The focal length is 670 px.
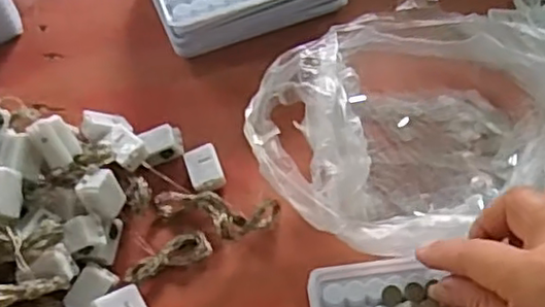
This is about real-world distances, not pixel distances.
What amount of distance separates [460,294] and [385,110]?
15.3 centimetres

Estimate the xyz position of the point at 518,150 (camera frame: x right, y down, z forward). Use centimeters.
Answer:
(15.5, -0.2, 40.9)

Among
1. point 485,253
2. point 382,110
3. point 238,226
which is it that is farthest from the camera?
point 382,110

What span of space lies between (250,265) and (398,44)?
169 mm

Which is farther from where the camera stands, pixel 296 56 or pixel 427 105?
pixel 427 105

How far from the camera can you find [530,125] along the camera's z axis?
16.34 inches

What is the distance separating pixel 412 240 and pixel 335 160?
62 mm

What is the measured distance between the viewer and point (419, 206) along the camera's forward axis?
40.5cm

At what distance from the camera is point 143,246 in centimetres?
40.4

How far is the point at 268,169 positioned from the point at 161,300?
0.311ft

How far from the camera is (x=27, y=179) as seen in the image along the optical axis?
38.3 cm

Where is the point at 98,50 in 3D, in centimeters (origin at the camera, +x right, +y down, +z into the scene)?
(-12.2, -7.3, 49.3)

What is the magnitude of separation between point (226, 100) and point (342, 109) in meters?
0.108

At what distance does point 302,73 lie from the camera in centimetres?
39.4

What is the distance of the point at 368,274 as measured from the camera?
371mm

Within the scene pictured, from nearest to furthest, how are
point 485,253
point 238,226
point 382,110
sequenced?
point 485,253, point 238,226, point 382,110

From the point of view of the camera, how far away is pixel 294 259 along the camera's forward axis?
1.280 ft

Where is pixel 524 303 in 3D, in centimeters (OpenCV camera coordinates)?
(11.1, 6.6, 28.4)

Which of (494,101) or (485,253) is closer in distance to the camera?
(485,253)

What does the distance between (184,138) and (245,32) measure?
0.090 meters

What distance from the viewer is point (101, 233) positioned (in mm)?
378

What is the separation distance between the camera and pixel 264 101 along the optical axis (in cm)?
40.7
